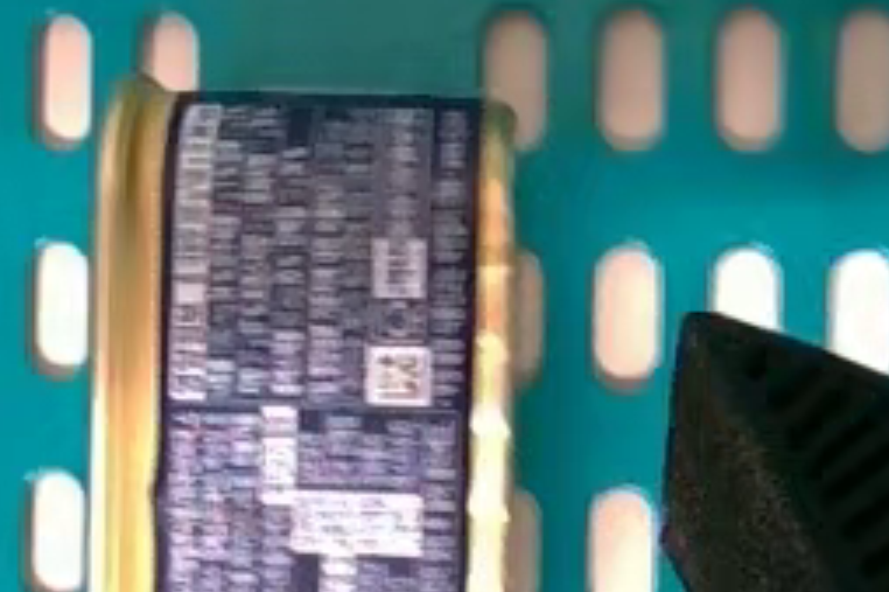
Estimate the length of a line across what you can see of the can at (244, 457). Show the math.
Real size ≈ 5.0 cm
Edge pixels: (94, 454), (510, 463)
Apparent size = √((510 - 94)² + (463 - 454)²) = 416 px
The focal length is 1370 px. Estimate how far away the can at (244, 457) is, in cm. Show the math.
Depth = focal length · real size / apparent size = 1370 · 5.0 / 416 = 16.5 cm
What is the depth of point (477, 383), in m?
0.16
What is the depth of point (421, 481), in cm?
16.3
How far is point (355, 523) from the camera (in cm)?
16.3
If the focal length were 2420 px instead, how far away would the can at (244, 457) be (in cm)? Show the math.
Depth = focal length · real size / apparent size = 2420 · 5.0 / 416 = 29.1 cm
